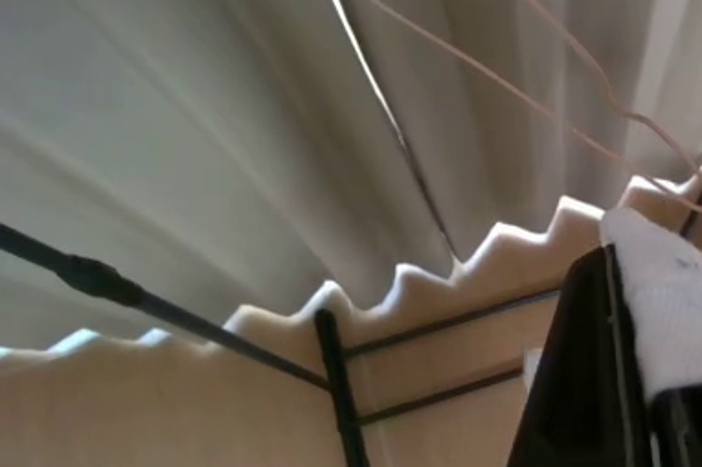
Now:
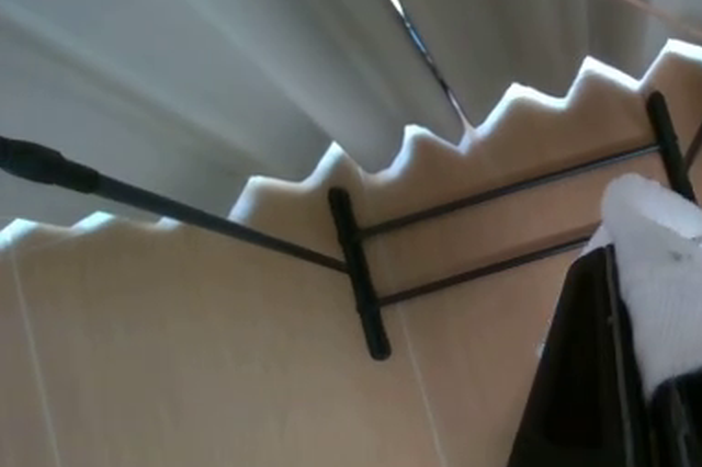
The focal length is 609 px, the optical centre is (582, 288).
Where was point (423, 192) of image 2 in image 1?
[410, 319]
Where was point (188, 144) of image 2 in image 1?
[192, 268]
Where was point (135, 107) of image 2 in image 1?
[153, 234]
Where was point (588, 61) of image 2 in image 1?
[565, 200]
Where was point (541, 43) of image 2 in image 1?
[525, 180]
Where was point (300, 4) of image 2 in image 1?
[320, 147]
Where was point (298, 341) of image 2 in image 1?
[275, 463]
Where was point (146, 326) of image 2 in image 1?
[113, 452]
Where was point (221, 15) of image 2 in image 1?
[253, 155]
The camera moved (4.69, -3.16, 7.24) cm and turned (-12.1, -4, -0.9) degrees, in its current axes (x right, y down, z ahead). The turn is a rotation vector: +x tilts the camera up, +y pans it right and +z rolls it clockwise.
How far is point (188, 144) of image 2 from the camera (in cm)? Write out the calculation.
Match in image 1: (192, 268)
Lens distortion: small
With the camera's turn undone = (192, 268) rotated by (12.1, 4, 0.9) degrees = (240, 134)
Disparity in x = 240 − 188 = 52 px
Pixels from centre = 240 − 582 = -342 px
Depth = (focal length × move right − pixels from centre × move ahead) ÷ disparity = (609 × 4.69 − (-342) × 7.24) ÷ 52 = (2856.21 − (-2476.08)) ÷ 52 = 5332.29 ÷ 52 = 102.5 cm
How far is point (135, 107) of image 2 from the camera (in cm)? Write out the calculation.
Match in image 1: (153, 234)
Lens distortion: small
With the camera's turn undone = (153, 234) rotated by (12.1, 4, 0.9) degrees = (199, 99)
Disparity in x = 199 − 135 = 64 px
Pixels from centre = 199 − 582 = -383 px
Depth = (focal length × move right − pixels from centre × move ahead) ÷ disparity = (609 × 4.69 − (-383) × 7.24) ÷ 64 = (2856.21 − (-2772.92)) ÷ 64 = 5629.13 ÷ 64 = 88.0 cm
